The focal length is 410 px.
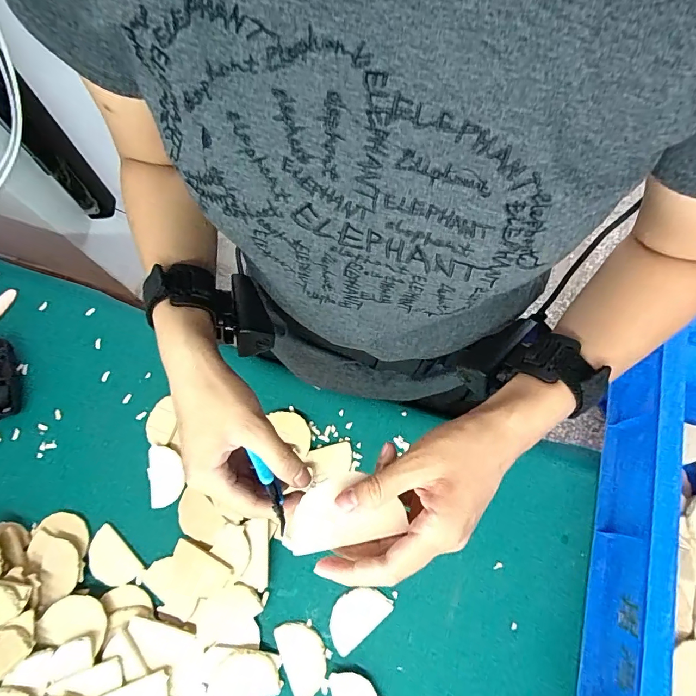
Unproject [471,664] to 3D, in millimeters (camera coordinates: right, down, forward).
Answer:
(127, 327, 422)

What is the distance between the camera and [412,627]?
1.414ft

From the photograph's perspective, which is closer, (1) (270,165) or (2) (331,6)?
(2) (331,6)

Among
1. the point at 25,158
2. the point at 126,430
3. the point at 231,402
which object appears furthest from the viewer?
the point at 25,158

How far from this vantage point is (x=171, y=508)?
0.48 metres

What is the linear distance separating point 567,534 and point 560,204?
41.8 centimetres

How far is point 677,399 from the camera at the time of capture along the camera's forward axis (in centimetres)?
38.2

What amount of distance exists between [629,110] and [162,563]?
54.6cm

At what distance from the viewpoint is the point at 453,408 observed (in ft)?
1.64

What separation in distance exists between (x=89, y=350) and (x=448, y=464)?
20.44 inches

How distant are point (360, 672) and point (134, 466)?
341mm

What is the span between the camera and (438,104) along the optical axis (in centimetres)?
15.7

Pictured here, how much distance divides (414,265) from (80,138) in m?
0.89

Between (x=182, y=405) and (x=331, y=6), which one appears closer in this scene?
(x=331, y=6)

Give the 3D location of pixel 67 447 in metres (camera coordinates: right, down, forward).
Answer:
(-0.351, 0.125, 0.511)

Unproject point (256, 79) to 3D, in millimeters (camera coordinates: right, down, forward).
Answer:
(-37, -110, 167)

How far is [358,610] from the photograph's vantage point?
437mm

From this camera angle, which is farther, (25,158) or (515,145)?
(25,158)

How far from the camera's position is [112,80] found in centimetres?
23.9

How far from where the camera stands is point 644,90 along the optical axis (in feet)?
0.47

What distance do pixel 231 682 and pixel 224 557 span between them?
0.380ft

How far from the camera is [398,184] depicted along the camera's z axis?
0.18 meters

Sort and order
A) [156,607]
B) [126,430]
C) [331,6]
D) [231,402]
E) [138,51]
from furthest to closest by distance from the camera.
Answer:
[126,430] → [156,607] → [231,402] → [138,51] → [331,6]
